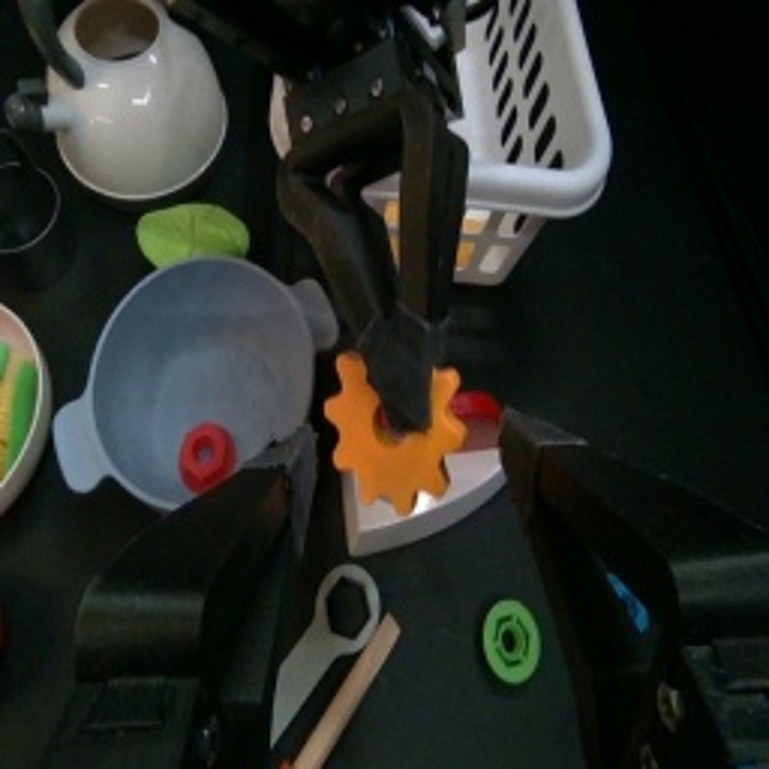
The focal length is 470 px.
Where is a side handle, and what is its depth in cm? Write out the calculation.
Location: (82, 449)
Edges: (58, 452), (98, 440)
Span in pixels = sqrt((98 - 58)**2 + (452 - 440)**2) = 42 px
Physical span ~ 1.9 cm
Depth = focal length * physical span / span in pixels = 470 * 1.9 / 42 = 21.3 cm
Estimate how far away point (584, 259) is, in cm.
39.6
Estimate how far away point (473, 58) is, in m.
0.453
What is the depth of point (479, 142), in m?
0.417
